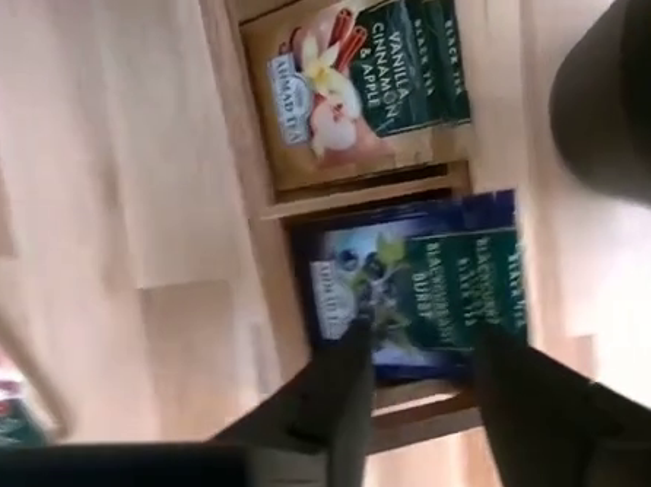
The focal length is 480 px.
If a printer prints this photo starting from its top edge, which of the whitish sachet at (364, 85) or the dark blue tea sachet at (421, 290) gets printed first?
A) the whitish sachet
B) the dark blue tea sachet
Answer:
A
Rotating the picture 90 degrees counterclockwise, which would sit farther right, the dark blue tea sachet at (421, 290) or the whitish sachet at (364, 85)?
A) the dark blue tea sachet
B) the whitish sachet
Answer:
A
